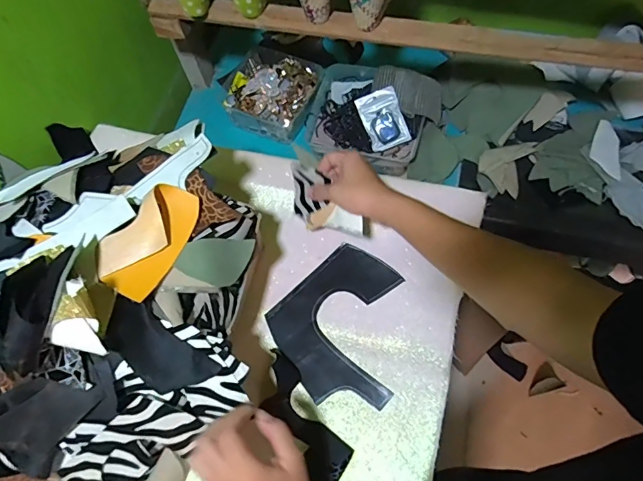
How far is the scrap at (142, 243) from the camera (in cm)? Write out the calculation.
Opposite edges: (186, 190), (110, 287)
Actual size: about 12.0 cm
Size in the image = sqrt((186 - 110)^2 + (287 - 190)^2) = 123 px
Focal length: about 440 px
Depth = focal length * actual size / size in the image = 440 * 12.0 / 123 = 42.9 cm
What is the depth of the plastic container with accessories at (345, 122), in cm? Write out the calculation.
Opposite edges: (307, 118), (441, 118)
Actual size: about 24.3 cm
Size in the image = 441 - 307 = 134 px
Depth = focal length * actual size / size in the image = 440 * 24.3 / 134 = 79.8 cm
